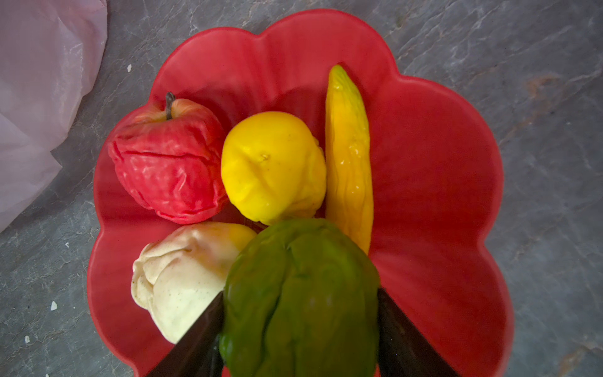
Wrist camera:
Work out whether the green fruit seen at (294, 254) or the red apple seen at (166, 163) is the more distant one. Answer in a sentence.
From the camera's viewpoint, the farther of the green fruit seen at (294, 254) and the red apple seen at (166, 163) is the red apple.
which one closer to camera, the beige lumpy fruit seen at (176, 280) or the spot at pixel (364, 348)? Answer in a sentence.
Of the two, the beige lumpy fruit seen at (176, 280) and the spot at pixel (364, 348), the one nearest the camera is the spot at pixel (364, 348).
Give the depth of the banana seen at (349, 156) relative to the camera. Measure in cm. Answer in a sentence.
The camera is separated from the banana seen at (349, 156) by 12.5 cm.
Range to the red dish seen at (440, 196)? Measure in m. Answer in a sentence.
The z-distance from the camera to the red dish seen at (440, 196) is 0.118 m.
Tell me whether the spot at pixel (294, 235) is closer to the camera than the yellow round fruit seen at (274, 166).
Yes.
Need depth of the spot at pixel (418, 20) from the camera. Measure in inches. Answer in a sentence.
The distance between the lens and the spot at pixel (418, 20) is 6.3 in.
